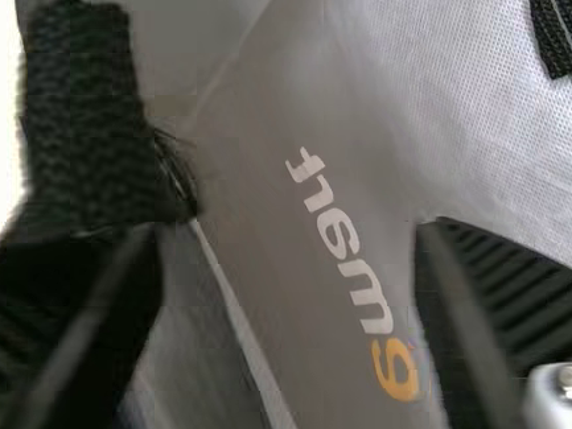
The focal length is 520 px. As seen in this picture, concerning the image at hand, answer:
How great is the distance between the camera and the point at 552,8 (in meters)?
0.141

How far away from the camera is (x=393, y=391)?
0.961 ft

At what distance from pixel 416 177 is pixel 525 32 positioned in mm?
72

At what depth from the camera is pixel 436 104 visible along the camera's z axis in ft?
0.586

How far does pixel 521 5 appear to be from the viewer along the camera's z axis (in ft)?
0.478

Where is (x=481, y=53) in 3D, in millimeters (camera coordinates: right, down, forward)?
(62, -51, 159)

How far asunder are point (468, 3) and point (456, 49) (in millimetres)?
15

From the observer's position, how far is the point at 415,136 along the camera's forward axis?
19.5cm

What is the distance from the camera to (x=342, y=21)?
0.206 metres

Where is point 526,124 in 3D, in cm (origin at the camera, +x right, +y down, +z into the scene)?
(7.5, -2.8, 15.6)

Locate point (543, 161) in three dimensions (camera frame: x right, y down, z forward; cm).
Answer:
(8.0, -1.6, 15.6)

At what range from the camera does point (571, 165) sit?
0.493ft

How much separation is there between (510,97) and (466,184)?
0.035 m

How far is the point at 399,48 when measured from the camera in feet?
0.604

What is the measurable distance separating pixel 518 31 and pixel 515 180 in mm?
47

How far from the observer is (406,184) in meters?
0.213
